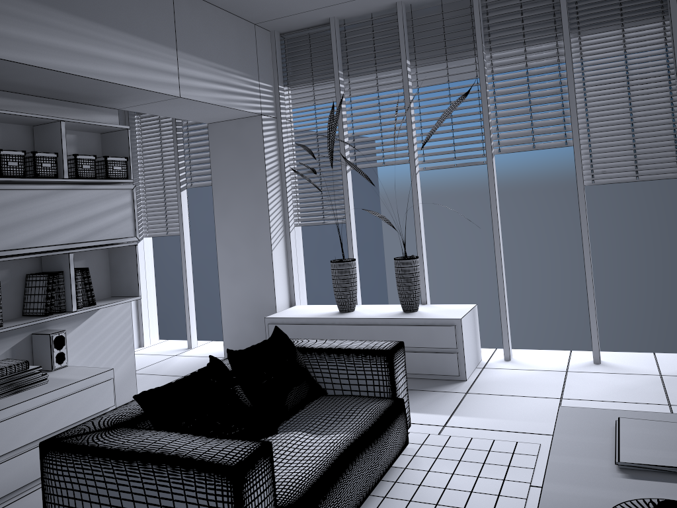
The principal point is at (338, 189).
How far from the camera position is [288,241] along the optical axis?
5485 millimetres

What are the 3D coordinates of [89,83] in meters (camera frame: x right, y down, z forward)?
(-1.56, -0.66, 3.64)

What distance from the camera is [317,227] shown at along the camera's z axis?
15355mm

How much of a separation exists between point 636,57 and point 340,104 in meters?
2.28

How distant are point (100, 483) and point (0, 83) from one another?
2.52 metres

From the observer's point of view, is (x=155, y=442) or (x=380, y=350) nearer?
(x=155, y=442)

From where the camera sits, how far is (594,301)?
14.4ft

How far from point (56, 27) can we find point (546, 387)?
12.5ft

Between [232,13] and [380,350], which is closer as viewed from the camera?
[380,350]

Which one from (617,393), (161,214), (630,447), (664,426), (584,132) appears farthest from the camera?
(161,214)

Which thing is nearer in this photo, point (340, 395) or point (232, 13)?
point (340, 395)

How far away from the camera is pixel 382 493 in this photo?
266 cm

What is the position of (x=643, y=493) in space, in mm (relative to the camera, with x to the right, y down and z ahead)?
(916, 914, 1749)

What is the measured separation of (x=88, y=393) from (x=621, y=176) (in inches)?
155

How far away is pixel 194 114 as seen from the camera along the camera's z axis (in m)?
5.02

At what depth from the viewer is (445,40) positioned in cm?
497

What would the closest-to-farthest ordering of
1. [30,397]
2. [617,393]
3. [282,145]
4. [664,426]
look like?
1. [664,426]
2. [30,397]
3. [617,393]
4. [282,145]

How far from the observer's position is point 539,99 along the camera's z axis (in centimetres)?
469

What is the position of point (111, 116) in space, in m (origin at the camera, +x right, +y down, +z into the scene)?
(-1.74, -0.56, 4.46)

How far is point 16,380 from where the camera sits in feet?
10.4

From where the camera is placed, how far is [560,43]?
462 cm

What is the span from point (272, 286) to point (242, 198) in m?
0.86

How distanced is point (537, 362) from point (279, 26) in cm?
367
